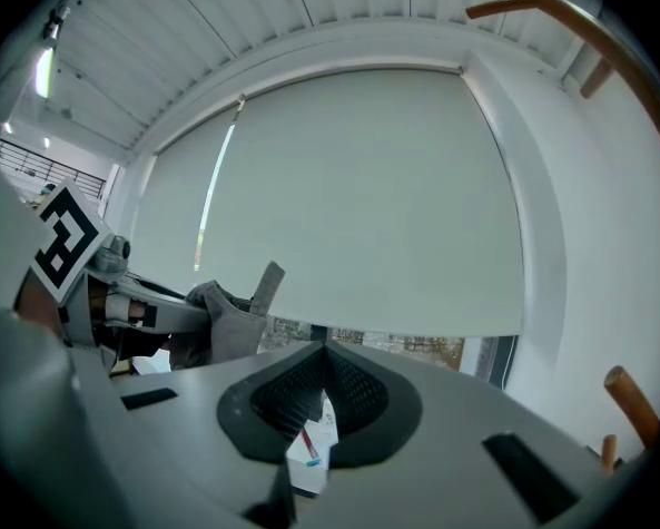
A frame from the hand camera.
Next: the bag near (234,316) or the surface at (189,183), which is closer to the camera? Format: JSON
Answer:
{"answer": "bag near (234,316)"}
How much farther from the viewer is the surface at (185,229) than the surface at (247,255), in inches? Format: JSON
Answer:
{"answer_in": 6.9}
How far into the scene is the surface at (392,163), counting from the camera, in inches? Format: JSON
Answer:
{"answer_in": 26.6}
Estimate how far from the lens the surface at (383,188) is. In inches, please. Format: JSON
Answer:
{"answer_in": 26.6}
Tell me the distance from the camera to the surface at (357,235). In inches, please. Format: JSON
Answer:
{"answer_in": 26.9}
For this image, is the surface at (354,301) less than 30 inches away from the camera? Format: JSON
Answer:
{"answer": true}
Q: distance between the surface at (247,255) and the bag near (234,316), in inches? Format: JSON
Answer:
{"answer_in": 30.0}
